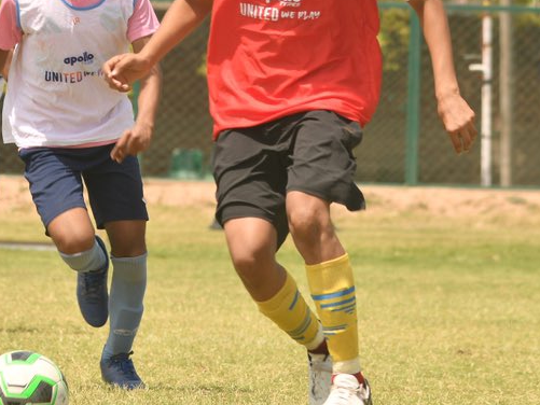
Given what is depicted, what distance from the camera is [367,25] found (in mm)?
11051

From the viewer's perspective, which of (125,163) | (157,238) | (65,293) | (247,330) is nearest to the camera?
(125,163)

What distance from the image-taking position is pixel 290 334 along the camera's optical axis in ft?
36.9

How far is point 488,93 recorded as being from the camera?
40.5m

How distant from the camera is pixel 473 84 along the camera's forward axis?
4214cm

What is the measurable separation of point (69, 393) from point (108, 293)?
243cm

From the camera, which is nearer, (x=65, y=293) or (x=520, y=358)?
(x=520, y=358)

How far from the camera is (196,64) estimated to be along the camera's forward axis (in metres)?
45.5

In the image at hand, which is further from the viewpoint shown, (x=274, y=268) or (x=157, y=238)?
(x=157, y=238)

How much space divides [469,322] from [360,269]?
8037mm

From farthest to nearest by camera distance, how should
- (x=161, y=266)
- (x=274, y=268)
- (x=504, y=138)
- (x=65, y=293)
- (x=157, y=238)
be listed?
(x=504, y=138)
(x=157, y=238)
(x=161, y=266)
(x=65, y=293)
(x=274, y=268)

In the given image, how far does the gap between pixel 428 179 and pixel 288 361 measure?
28.9m

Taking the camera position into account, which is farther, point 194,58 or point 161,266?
point 194,58

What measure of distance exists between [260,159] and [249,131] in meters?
0.13

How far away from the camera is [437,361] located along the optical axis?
49.4 feet

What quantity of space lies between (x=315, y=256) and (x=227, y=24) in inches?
37.7

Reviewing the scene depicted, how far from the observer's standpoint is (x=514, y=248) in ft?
103

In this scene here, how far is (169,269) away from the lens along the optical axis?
2557cm

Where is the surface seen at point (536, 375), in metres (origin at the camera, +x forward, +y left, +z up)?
(14.23, -1.14, -0.74)

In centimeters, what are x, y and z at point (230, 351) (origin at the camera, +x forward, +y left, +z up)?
(1534, 18, -69)

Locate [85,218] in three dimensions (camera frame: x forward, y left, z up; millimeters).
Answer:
(12871, 714, -61)

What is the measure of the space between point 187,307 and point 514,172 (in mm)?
26330

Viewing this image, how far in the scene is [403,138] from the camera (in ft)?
126
